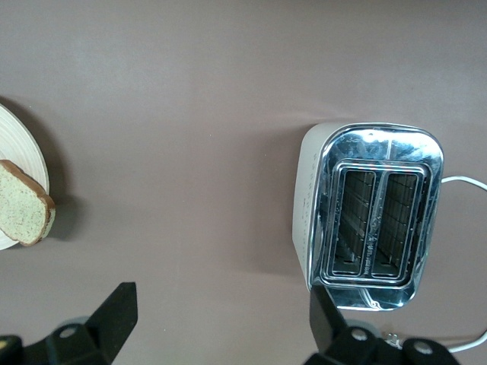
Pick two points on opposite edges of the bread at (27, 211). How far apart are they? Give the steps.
Actual size ~ 12.3 cm
Endpoints: (27, 176), (27, 245)
Size in pixels = 245 - 176 = 69 px
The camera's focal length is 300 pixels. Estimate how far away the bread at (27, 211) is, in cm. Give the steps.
Depth = focal length * actual size / size in pixels = 300 * 12.3 / 69 = 53.5 cm
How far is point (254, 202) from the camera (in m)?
0.553
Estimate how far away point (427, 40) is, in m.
0.486
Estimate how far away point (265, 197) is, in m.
0.550
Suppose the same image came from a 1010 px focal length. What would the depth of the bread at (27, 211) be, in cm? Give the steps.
Depth = focal length * actual size / size in pixels = 1010 * 12.3 / 69 = 180.0 cm
